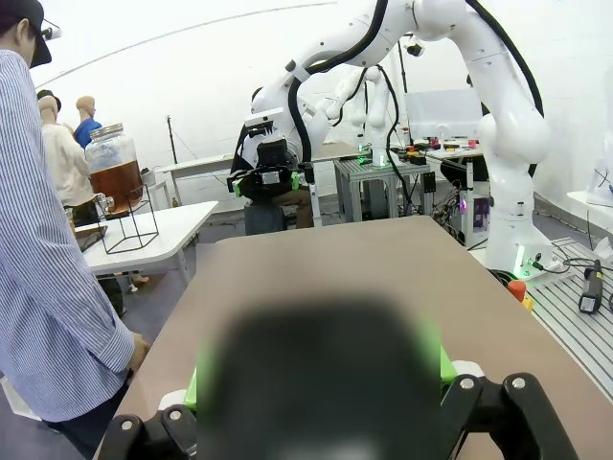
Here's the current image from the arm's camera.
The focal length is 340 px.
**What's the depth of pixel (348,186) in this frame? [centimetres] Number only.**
262

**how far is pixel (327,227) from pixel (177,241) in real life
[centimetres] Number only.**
43

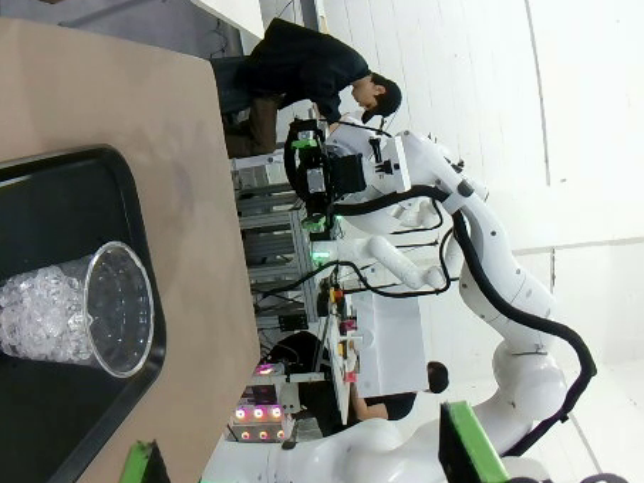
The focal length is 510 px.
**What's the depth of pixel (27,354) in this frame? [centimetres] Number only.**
32

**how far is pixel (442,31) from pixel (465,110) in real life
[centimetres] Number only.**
66

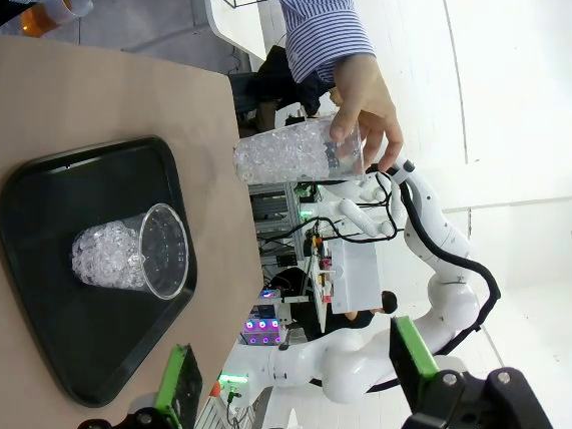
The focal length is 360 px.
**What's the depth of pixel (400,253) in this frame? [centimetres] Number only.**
404

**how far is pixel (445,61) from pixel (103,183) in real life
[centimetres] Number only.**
414

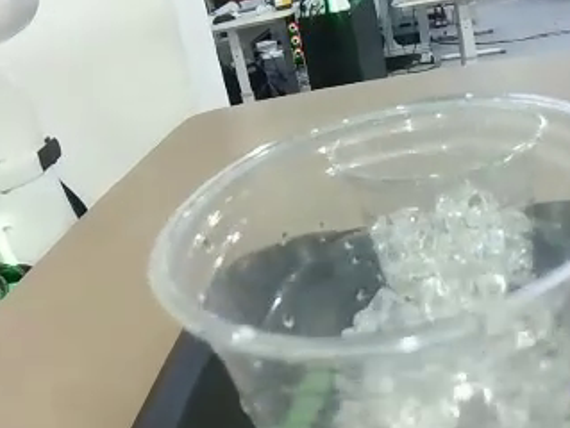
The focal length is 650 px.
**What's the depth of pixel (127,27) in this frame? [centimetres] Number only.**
172

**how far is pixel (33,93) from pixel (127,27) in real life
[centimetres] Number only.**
36

